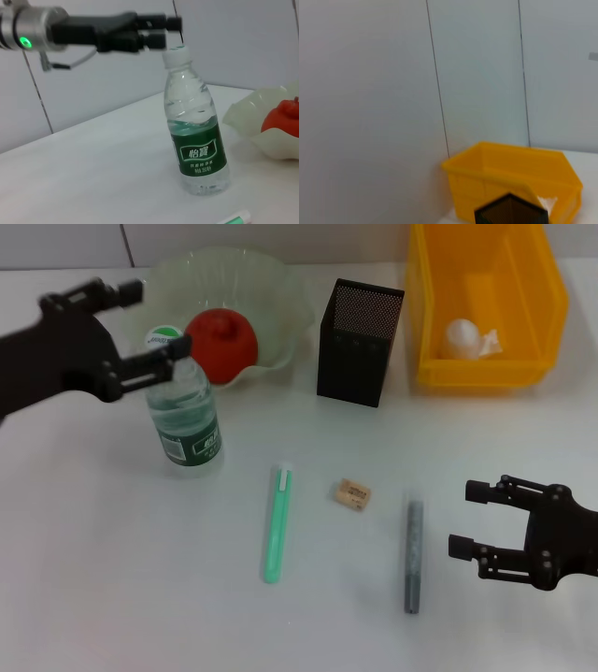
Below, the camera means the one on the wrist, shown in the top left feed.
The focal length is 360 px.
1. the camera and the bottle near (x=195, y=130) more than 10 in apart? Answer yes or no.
yes
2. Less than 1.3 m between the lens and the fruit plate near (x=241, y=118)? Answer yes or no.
yes
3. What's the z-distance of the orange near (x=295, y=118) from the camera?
458 mm
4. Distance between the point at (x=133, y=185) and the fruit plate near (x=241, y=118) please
184 mm
